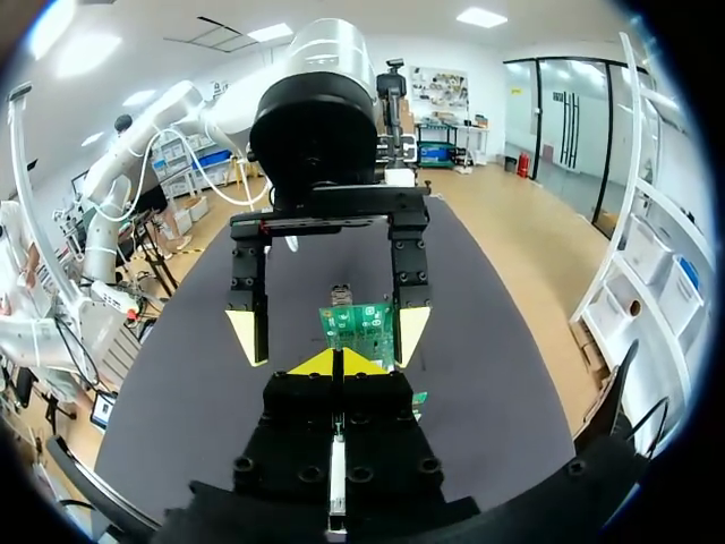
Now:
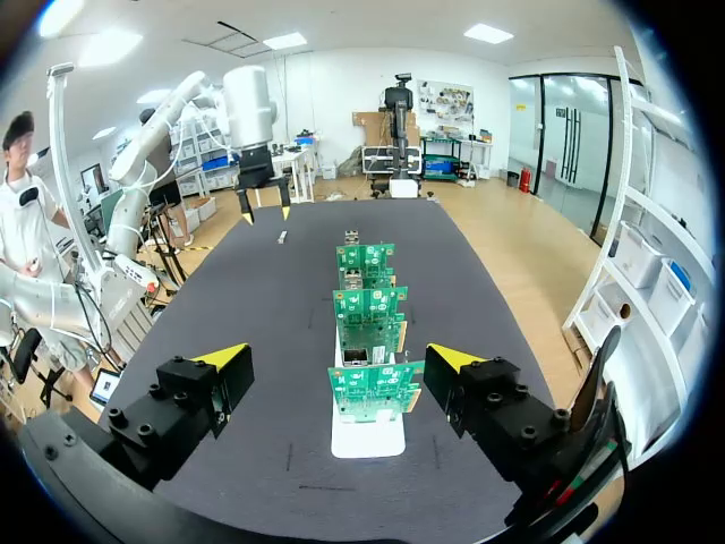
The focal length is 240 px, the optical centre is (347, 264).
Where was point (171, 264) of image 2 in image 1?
[161, 272]
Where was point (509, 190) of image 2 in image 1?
[507, 176]
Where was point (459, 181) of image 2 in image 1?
[456, 168]
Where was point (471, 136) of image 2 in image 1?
[467, 122]
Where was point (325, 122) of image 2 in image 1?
hidden
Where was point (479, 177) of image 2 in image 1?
[476, 163]
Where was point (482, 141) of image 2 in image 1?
[477, 126]
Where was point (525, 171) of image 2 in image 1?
[522, 156]
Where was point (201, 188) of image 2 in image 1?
[191, 188]
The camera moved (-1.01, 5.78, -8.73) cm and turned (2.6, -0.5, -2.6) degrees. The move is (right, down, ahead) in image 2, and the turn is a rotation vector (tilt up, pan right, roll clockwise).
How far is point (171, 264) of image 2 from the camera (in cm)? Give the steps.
Same point in image 1: (161, 272)
Lens distortion: too large to triangulate
Depth ≈ 167.3 cm
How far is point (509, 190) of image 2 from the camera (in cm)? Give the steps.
Same point in image 1: (507, 176)
Lens distortion: too large to triangulate
Depth ≈ 320.4 cm
